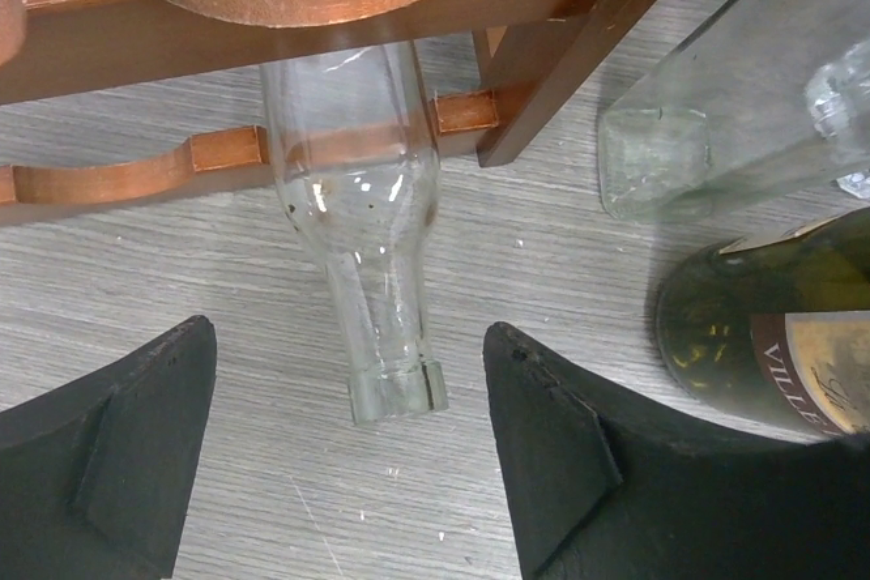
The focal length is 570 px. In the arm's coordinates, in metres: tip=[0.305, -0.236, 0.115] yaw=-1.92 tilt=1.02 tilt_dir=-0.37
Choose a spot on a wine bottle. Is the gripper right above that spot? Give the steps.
Wine bottle: pixel (785, 305)
Going straight down, the gripper lands at: (346, 340)
Error right in the picture ≈ 0.129 m
Error up in the picture ≈ 0.009 m
Picture right, in the arm's axes = (cos(yaw), sin(yaw)) = (cos(-1.92), sin(-1.92)) = (-0.342, -0.940)
Picture up, in the arm's axes = (-sin(yaw), cos(yaw)) = (0.940, -0.342)
Move = error right × picture right + error up × picture up = 0.129 × (-0.342, -0.940) + 0.009 × (0.940, -0.342) = (-0.036, -0.124) m
Goal = tip + move = (0.305, -0.236) + (-0.036, -0.124) = (0.269, -0.360) m
Length of the move = √((-0.036)² + (-0.124)²) = 0.129 m
Lined up (within 0.02 m)? 0.129 ≥ 0.02, so no
